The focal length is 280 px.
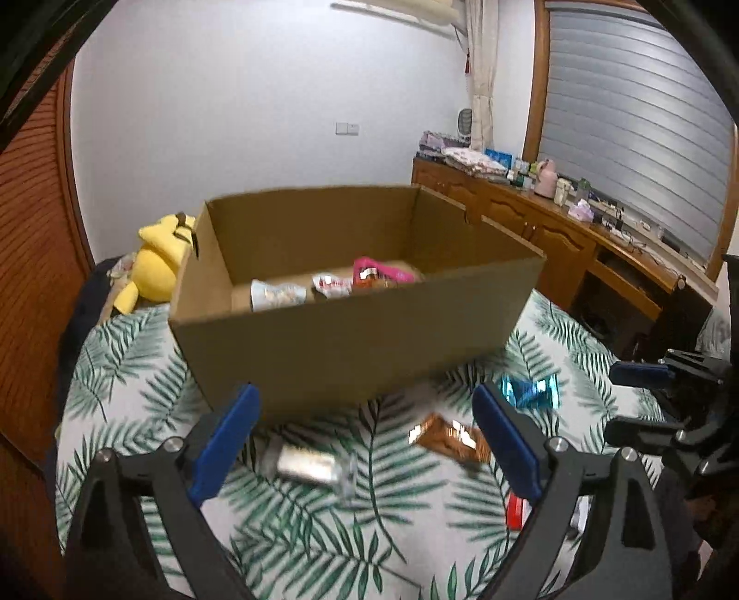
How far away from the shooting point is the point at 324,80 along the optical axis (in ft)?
4.725

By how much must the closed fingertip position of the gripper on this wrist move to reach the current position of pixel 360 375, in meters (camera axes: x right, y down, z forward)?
(-0.005, 0.017, 0.078)

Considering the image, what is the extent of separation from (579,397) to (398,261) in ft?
1.109

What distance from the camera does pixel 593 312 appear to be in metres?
1.305

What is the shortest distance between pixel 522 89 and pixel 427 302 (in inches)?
85.69

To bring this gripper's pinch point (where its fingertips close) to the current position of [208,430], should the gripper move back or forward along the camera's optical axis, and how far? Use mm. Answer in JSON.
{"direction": "back", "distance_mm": 56}

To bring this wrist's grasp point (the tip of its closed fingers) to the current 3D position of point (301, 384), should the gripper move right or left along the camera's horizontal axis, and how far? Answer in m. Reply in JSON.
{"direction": "left", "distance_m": 0.045}

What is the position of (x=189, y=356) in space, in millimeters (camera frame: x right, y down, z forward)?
(-98, 27, 132)

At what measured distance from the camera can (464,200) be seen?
5.653ft

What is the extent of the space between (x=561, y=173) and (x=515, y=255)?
5.908ft

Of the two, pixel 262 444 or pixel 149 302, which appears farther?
pixel 149 302

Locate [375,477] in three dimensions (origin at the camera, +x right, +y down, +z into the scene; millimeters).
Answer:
(6, 127, 183)

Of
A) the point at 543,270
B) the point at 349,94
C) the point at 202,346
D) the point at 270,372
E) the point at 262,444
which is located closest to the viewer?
the point at 202,346

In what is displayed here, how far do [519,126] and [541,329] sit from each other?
6.330 ft

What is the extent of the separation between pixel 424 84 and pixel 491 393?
2423 mm

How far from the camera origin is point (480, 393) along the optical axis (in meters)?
0.106

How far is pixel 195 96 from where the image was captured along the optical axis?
1138 mm

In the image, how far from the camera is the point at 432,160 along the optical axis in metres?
1.918

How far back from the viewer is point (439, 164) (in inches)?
72.85

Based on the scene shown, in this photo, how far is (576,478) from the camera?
5.0 cm

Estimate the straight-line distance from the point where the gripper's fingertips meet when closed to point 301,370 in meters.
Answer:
0.062

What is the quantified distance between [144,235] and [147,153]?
1220 mm

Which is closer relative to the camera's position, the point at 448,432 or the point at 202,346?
the point at 202,346

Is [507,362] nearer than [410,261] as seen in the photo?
Yes

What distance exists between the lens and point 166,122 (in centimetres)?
114.4

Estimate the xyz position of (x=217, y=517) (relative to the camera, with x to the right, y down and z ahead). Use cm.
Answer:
(-10.5, 14.8, 13.7)

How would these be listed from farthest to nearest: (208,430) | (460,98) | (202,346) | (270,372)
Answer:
(460,98)
(270,372)
(202,346)
(208,430)
